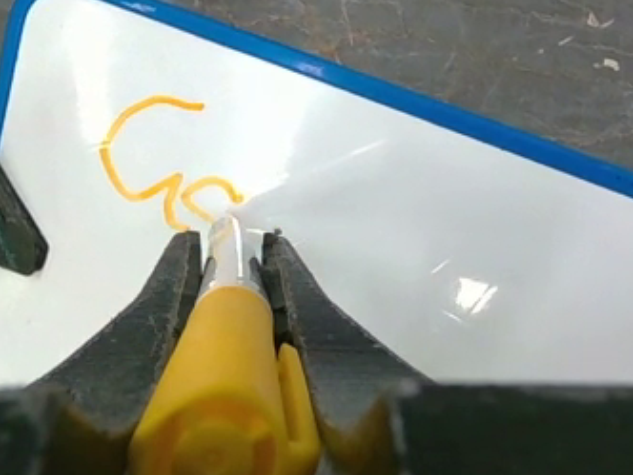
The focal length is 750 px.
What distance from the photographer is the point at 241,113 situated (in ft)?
0.719

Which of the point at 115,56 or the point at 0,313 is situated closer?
the point at 115,56

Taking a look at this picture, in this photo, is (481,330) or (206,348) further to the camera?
(481,330)

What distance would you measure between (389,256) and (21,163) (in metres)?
0.124

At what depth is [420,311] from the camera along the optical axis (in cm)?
22.2

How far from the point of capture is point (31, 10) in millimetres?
224

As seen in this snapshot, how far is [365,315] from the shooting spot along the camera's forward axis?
22.5 centimetres

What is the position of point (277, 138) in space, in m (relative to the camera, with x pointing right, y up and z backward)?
(-0.012, 0.029, -0.219)

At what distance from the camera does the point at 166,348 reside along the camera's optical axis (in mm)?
91

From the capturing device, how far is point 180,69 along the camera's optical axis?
22.0 cm

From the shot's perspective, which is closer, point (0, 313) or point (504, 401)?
point (504, 401)

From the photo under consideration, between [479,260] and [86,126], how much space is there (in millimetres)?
126

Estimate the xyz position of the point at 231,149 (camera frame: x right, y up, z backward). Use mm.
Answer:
(-26, 26, -222)

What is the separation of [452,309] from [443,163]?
4.2cm

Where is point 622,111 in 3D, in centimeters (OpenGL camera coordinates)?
(14.0, 5.8, -35.1)

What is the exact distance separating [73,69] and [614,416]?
0.219 metres

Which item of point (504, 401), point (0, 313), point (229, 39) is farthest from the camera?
point (0, 313)

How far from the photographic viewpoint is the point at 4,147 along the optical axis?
24.0 cm

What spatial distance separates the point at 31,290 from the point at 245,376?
20.0 cm

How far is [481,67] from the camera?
1.197 ft

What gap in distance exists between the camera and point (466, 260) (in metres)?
0.218

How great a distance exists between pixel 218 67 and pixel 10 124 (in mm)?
76

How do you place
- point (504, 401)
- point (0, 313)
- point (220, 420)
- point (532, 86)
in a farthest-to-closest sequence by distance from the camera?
point (532, 86) → point (0, 313) → point (220, 420) → point (504, 401)
